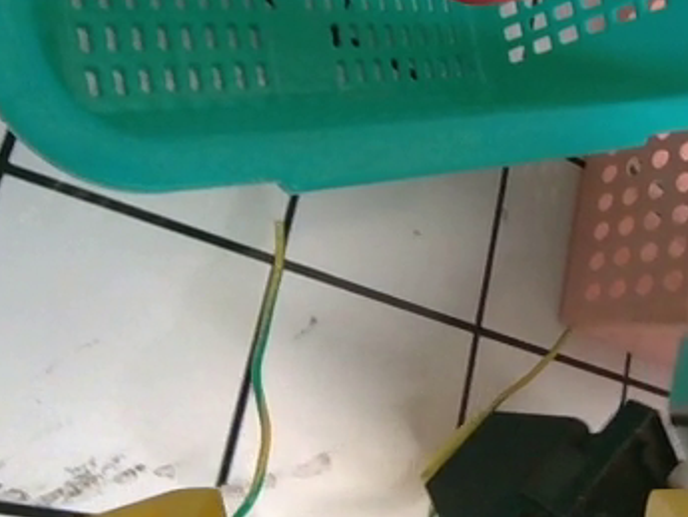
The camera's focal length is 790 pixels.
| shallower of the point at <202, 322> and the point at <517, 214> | The point at <202, 322>. |
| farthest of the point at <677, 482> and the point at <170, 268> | The point at <170, 268>. |
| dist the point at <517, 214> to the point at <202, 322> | 160 millimetres. |
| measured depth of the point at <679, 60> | 292 millimetres. |
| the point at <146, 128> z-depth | 274 millimetres. |
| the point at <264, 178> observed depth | 190 millimetres. |
